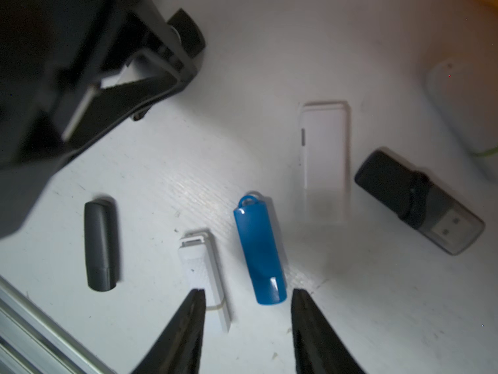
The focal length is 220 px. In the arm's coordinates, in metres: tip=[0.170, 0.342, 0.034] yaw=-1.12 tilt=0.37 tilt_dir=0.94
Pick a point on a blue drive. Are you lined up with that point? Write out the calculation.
Blue drive: pixel (254, 228)
Where the gripper would land: (249, 274)
Error right in the image ≈ 0.002 m
Error up in the image ≈ 0.023 m
Image right, in the arm's axes = (cos(yaw), sin(yaw)) = (cos(-1.12), sin(-1.12)) = (0.436, -0.900)
Image up, in the arm's axes = (-sin(yaw), cos(yaw)) = (0.900, 0.436)
Move = error right · image right + error up · image up = 0.002 · (0.436, -0.900) + 0.023 · (0.900, 0.436) = (0.022, 0.008) m
Target = tip + move = (0.170, 0.342) + (0.022, 0.008) = (0.192, 0.350) m
Distance to move = √(0.022² + 0.008²) = 0.023 m
Lined up (within 0.02 m)? 0.023 ≥ 0.02, so no
